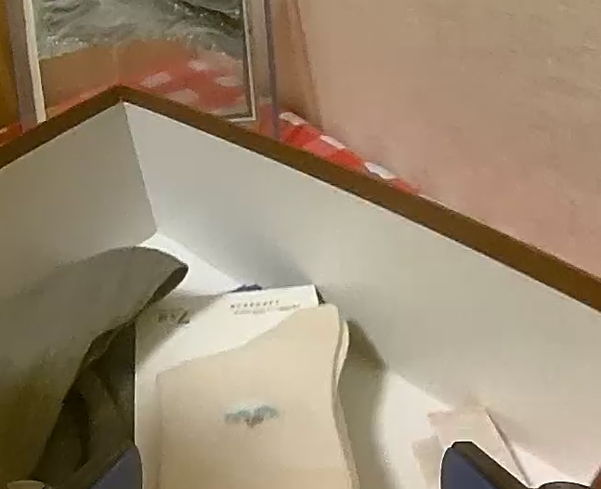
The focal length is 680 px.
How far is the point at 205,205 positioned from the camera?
404 millimetres

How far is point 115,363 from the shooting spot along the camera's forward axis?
1.067ft

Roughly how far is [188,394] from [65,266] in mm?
159

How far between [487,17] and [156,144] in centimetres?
20.9

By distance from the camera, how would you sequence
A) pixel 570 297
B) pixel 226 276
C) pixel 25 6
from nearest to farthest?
pixel 570 297 < pixel 226 276 < pixel 25 6

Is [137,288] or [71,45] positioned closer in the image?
[137,288]

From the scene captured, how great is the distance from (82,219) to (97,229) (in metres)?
0.015

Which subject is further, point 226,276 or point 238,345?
point 226,276

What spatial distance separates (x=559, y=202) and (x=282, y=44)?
0.291 meters

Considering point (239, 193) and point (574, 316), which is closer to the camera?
point (574, 316)

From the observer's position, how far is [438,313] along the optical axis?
303mm

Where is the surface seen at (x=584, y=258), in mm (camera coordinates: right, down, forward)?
(168, 7, 387)

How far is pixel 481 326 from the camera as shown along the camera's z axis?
285mm

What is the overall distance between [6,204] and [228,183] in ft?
0.429

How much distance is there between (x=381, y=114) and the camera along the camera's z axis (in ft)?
1.662

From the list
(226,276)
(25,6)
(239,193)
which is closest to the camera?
(239,193)

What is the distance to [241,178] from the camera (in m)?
0.362

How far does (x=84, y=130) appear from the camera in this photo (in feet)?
1.309

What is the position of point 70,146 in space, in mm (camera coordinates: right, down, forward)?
(-137, -60, 396)

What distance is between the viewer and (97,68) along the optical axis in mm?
534

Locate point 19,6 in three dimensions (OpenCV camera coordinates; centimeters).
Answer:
(-22.9, -19.7, 51.4)

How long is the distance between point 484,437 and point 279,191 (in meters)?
0.155

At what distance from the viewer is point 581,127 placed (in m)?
0.351
